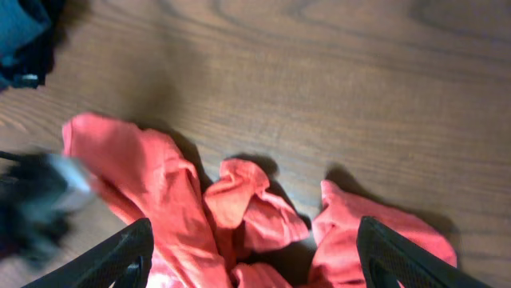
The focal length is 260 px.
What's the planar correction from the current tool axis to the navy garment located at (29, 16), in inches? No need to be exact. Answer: It's 11 in to the left and 3 in up.
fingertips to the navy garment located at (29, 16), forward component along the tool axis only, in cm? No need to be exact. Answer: 29 cm in the pointing direction.
